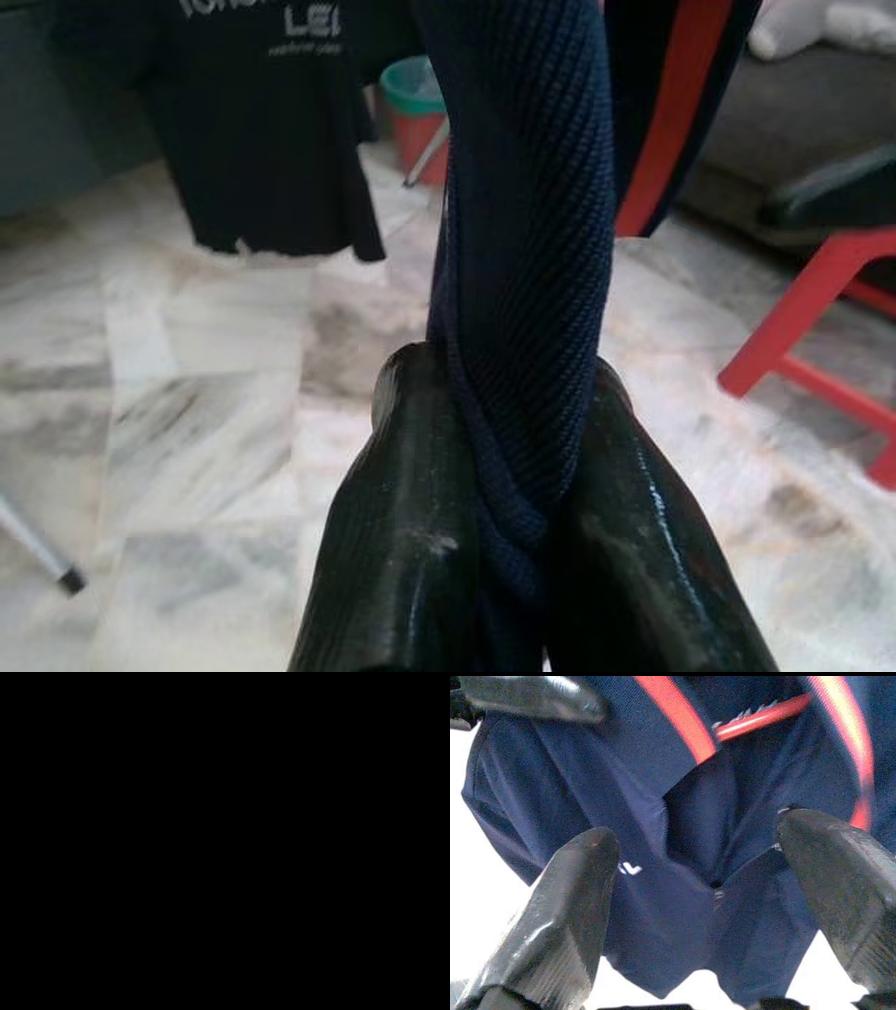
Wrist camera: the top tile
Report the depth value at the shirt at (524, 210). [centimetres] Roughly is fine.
6 cm.
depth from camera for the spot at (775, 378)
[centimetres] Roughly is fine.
Somewhere near 109 cm.
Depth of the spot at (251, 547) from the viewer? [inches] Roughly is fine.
33 in.
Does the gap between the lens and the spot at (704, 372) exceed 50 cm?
yes
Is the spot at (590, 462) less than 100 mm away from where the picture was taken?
yes
